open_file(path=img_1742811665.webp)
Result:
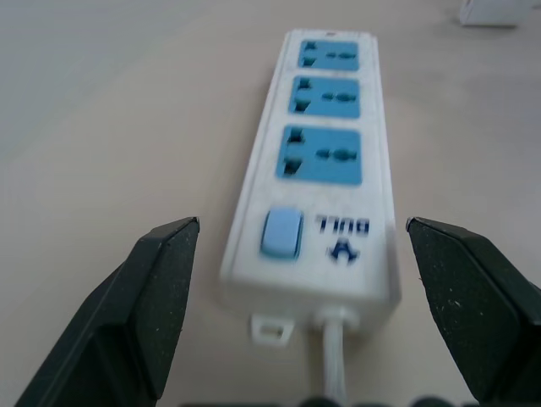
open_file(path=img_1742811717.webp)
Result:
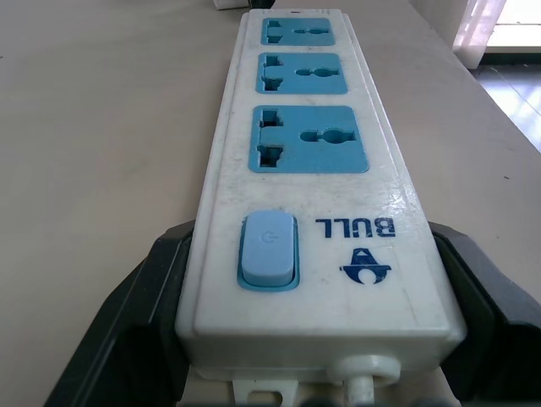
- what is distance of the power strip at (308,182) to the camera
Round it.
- 0.09 m or so.
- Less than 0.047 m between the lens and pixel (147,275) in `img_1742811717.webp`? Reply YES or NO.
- NO.
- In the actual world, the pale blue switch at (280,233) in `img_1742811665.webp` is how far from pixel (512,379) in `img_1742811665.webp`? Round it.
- Somewhere around 0.07 m.
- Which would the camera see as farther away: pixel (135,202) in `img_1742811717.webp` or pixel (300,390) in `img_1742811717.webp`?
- Pixel (135,202) in `img_1742811717.webp` is the farther one.
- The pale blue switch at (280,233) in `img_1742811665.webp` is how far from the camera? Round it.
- The camera is 0.11 m from the pale blue switch at (280,233) in `img_1742811665.webp`.
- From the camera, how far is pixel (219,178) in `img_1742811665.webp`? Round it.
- 0.18 m from the camera.
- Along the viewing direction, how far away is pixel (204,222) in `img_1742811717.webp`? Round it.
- 0.08 m, roughly.
